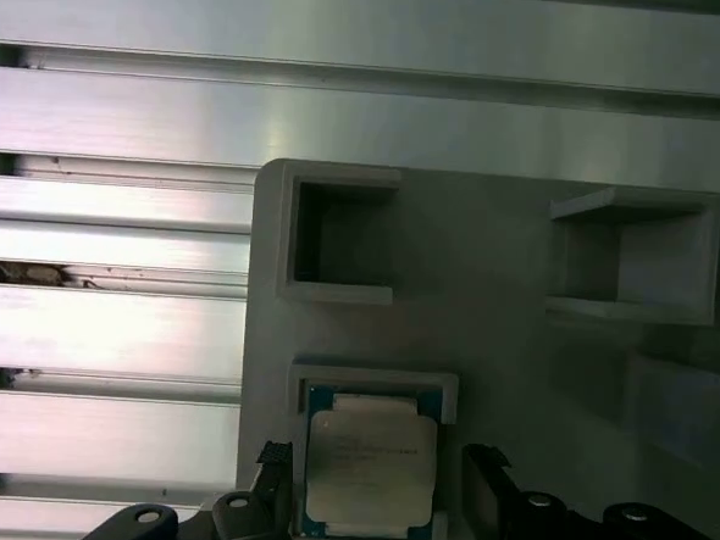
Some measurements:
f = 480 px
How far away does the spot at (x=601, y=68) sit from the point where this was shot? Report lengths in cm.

Looks like 18.2 centimeters.

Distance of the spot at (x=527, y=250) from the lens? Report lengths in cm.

Roughly 17.6 centimeters.

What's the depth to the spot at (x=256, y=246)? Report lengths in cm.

About 17.3 centimeters from the camera.

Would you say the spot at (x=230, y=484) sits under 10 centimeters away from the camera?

No

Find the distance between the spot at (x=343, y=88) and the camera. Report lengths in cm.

Somewhere near 18.0 centimeters.

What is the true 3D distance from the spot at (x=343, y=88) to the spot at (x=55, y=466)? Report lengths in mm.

That's roughly 178 millimeters.

